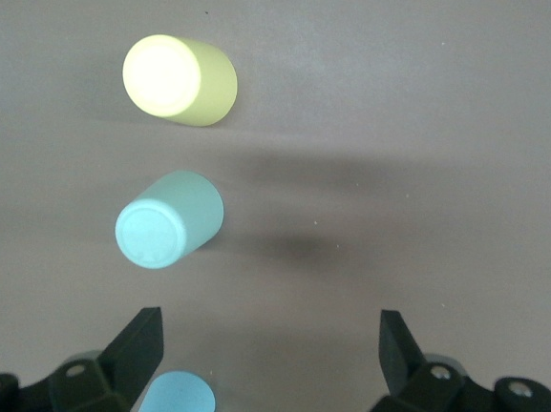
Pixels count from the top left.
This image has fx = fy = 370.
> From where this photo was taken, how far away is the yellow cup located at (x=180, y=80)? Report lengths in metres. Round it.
0.26 m
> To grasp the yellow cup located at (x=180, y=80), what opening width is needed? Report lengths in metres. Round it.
0.06 m
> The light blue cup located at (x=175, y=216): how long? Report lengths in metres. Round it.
0.10 m
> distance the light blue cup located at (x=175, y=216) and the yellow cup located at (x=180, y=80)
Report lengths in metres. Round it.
0.10 m
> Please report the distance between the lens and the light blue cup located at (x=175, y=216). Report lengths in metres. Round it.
0.28 m
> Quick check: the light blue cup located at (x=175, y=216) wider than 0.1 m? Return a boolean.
false
